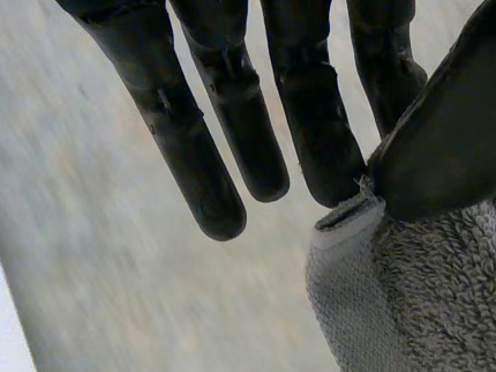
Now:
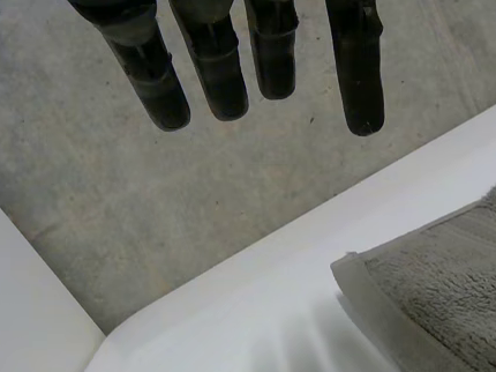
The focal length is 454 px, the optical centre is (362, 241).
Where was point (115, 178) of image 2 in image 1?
[165, 370]
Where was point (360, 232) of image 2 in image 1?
out of view
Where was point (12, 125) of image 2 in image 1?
[84, 302]
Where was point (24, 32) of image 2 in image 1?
[128, 222]
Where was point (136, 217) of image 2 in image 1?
out of view
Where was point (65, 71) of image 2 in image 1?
[152, 260]
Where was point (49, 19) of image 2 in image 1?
[154, 213]
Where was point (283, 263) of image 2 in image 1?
out of view
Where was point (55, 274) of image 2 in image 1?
out of view
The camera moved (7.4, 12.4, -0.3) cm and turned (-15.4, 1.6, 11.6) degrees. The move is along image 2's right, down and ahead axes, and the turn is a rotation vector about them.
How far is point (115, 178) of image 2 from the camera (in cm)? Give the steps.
Same point in image 1: (165, 370)
Lens distortion: small
Corrected for the turn = (165, 370) rotated by (15.4, -1.6, -11.6) degrees = (177, 283)
Shift in y = 283 - 178 = 105 px
Pixels from centre = 283 - 241 = 42 px
Depth = (focal length × move down - pixels from centre × move ahead) / shift = (454 × 12.4 - 42 × (-0.3)) / 105 = (5629.6 - (-12.6)) / 105 = 5642.2 / 105 = 53.7 cm
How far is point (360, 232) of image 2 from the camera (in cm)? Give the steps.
Same point in image 1: out of view, so can't triangulate
Depth ≈ 41.9 cm
